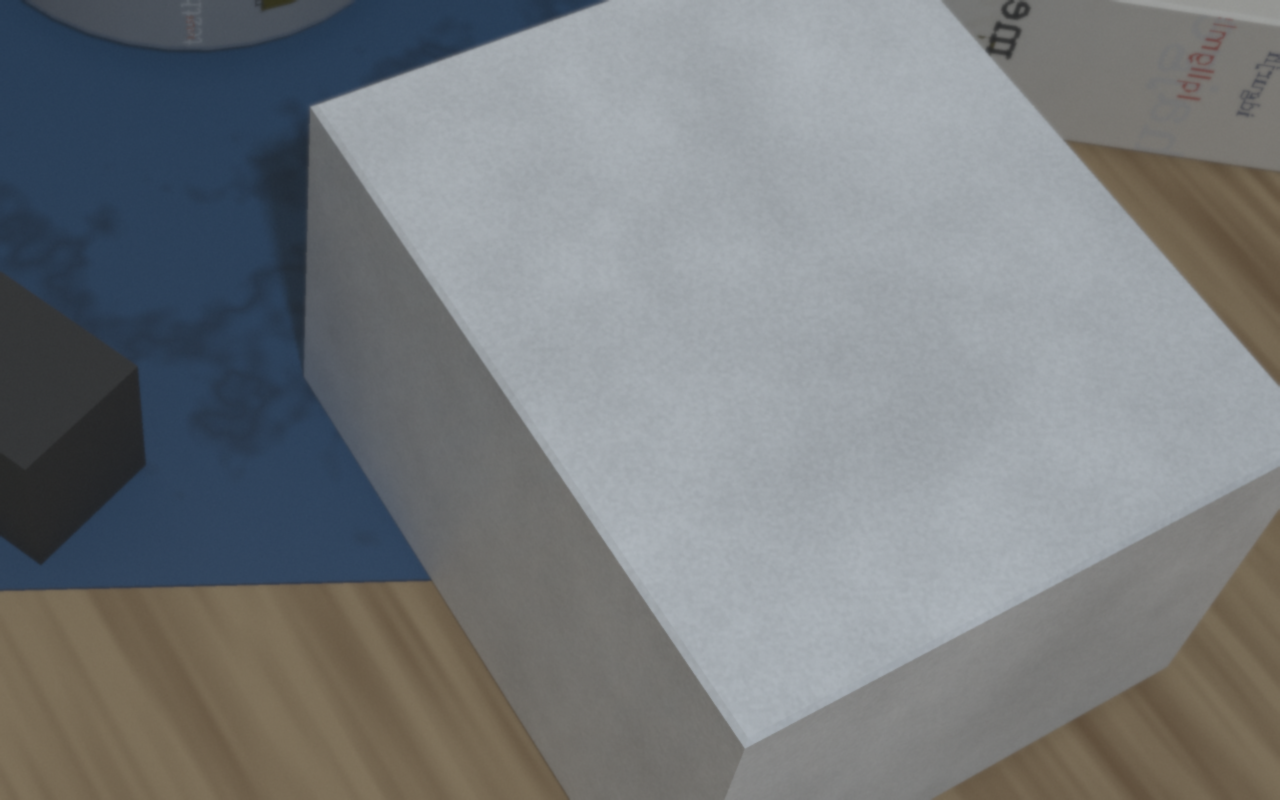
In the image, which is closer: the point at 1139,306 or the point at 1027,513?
the point at 1027,513

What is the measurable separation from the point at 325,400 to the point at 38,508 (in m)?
0.053

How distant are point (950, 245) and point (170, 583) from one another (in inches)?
5.17

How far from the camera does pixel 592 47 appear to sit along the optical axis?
33.0 centimetres

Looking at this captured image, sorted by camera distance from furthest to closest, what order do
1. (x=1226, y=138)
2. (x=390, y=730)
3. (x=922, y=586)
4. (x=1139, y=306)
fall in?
1. (x=1226, y=138)
2. (x=390, y=730)
3. (x=1139, y=306)
4. (x=922, y=586)

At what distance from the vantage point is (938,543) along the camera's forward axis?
0.289m

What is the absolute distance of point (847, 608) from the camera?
282 millimetres

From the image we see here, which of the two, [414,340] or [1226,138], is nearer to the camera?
[414,340]

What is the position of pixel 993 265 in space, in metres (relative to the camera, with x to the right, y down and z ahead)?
(0.050, -0.019, 0.317)

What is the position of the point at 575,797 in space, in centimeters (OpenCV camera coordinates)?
(-1.0, 5.9, 33.3)

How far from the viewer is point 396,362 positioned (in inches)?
12.90

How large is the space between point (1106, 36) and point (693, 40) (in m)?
0.104

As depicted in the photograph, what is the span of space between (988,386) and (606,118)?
68 millimetres

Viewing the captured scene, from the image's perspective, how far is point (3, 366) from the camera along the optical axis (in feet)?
1.094

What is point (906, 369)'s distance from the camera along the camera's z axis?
305 mm

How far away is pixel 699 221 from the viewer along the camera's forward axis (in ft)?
1.031

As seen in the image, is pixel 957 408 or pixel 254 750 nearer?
pixel 957 408

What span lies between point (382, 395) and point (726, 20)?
0.253 feet

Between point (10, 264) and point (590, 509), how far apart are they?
0.141 m

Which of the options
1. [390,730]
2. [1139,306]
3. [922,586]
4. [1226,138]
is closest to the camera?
[922,586]

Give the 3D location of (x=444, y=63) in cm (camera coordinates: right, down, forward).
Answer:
(-2.8, -4.9, 32.4)

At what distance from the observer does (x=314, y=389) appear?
0.370 metres

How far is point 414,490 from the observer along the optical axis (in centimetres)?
34.4
